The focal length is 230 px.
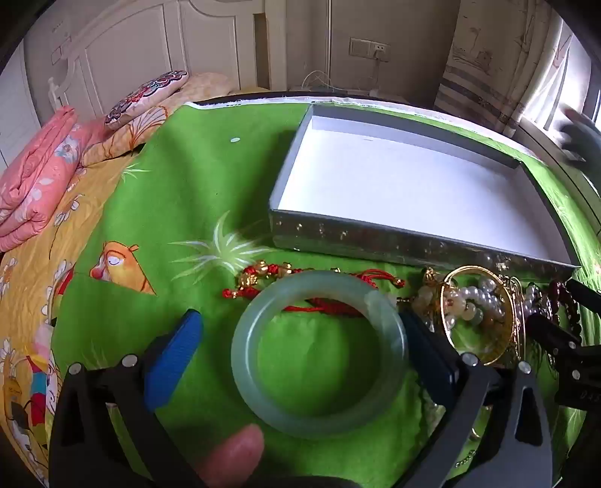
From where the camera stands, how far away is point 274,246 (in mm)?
139

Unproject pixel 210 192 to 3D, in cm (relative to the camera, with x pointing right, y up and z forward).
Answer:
(-6.9, 4.2, 16.7)

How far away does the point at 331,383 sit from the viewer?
95 millimetres

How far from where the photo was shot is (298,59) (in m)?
0.73

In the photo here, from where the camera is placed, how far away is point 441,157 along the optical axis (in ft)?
0.68

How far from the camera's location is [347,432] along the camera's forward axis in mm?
71

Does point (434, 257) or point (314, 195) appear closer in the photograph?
point (434, 257)

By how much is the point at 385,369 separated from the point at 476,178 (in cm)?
23.1

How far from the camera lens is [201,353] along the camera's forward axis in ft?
0.33

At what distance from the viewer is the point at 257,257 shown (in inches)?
5.26

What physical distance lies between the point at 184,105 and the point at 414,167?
345mm

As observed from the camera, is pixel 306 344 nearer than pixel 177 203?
Yes

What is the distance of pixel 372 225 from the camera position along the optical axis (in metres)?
0.11

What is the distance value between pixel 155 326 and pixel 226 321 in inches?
1.74

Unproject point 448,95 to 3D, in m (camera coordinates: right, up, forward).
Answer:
(0.522, 0.530, 0.557)

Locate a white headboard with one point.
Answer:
(124, 48)

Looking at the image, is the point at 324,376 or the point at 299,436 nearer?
the point at 299,436

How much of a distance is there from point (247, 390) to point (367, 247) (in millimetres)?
92
